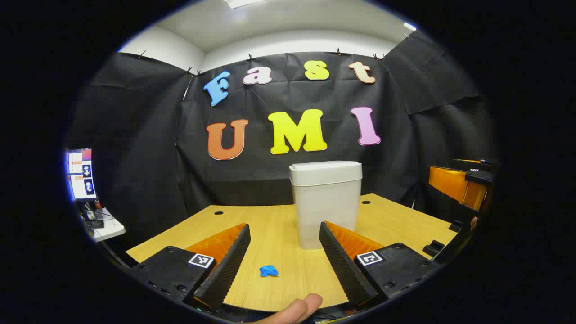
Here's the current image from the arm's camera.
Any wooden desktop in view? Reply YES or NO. YES
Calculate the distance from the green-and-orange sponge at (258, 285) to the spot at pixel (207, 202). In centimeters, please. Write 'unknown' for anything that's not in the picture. unknown
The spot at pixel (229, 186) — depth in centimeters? around 81.0 cm
